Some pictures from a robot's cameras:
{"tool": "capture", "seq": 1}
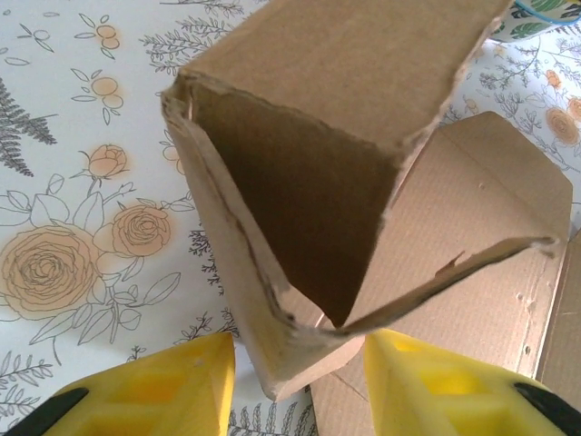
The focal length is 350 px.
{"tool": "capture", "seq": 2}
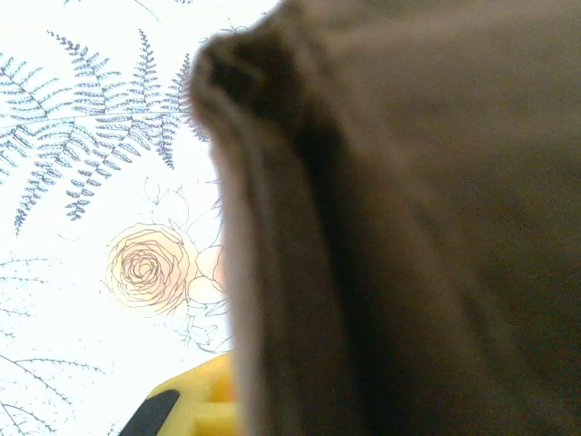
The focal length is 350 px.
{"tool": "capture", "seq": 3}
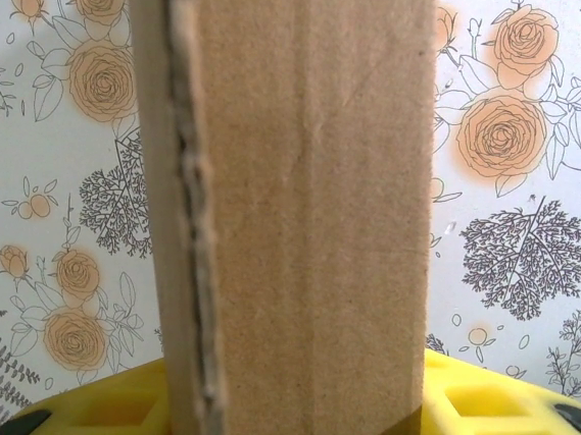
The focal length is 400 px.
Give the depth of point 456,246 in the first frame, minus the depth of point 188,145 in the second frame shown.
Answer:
2.9 inches
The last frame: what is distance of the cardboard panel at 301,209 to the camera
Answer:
About 2.2 inches
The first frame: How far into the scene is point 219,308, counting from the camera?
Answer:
About 6.8 inches
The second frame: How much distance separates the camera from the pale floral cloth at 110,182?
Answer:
About 6.0 inches
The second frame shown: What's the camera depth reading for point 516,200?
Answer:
About 5.7 inches
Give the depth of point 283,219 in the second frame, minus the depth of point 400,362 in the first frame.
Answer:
2.6 inches
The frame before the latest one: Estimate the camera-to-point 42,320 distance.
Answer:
About 5.3 inches
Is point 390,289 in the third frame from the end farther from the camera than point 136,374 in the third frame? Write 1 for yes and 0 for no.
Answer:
1
